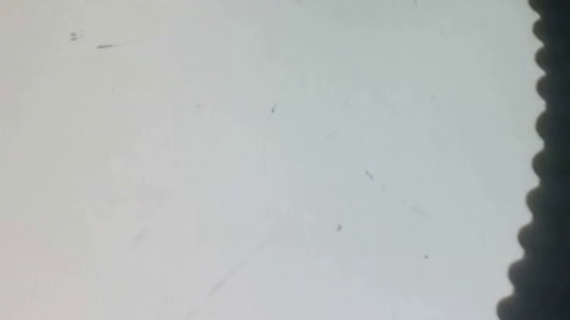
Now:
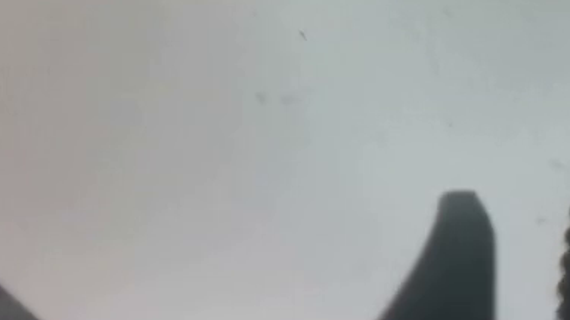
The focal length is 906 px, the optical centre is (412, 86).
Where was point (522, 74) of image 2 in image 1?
[352, 71]
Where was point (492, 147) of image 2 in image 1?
[304, 136]
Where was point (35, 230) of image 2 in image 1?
out of view
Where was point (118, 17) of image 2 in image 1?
out of view
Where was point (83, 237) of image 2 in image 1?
out of view
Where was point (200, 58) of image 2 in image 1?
out of view
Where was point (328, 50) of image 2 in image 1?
out of view
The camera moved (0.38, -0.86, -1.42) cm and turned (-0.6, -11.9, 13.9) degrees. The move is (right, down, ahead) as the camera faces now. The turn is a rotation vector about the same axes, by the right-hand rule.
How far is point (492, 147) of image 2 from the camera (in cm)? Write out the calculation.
In image 1: (304, 136)
Lens distortion: small
Without the rotation = (304, 136) rotated by (0.6, 11.9, -13.9) degrees = (505, 128)
Disparity in y = 128 - 147 = -19 px
Pixels from centre = 128 - 86 = 42 px
Depth = (focal length · move down - pixels from centre · move ahead) / disparity = (906 · (-0.86) - 42 · (-1.42)) / (-19) = (-779.16 - (-59.64)) / (-19) = -719.52 / (-19) = 37.9 cm
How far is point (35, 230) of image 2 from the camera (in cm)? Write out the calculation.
In image 1: out of view, so can't triangulate
Estimated depth ≈ 37.7 cm
